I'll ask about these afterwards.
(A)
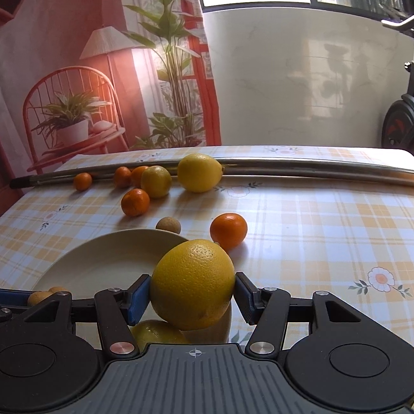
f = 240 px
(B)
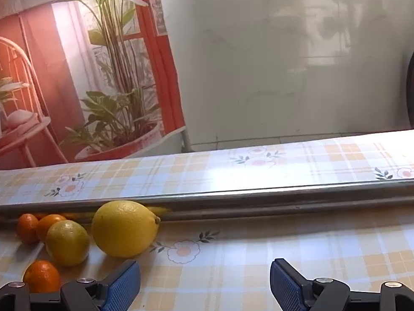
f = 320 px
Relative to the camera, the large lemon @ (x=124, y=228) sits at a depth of 275 millimeters.
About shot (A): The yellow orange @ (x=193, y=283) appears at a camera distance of 116 millimeters.
